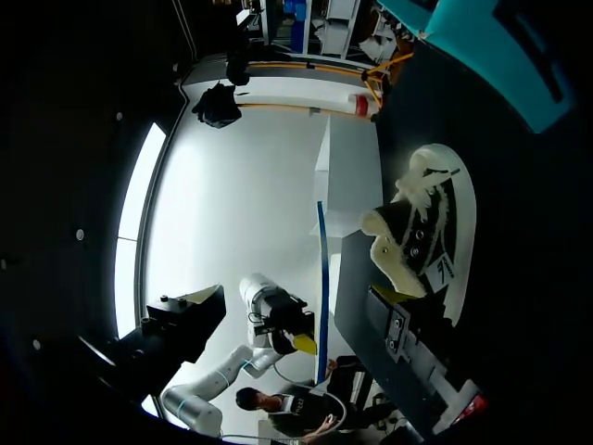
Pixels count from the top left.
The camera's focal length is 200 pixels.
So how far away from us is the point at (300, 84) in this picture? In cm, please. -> It's roughly 176.5 centimeters from the lens.
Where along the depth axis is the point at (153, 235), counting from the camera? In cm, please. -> Roughly 161.9 centimeters.
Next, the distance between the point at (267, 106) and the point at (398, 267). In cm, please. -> They're about 147.7 centimeters apart.
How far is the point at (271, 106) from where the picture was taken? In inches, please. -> I'd say 51.2 inches.
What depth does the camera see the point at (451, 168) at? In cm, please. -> That's 16.8 centimeters.
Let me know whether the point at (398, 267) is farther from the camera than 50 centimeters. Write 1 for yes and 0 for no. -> 0
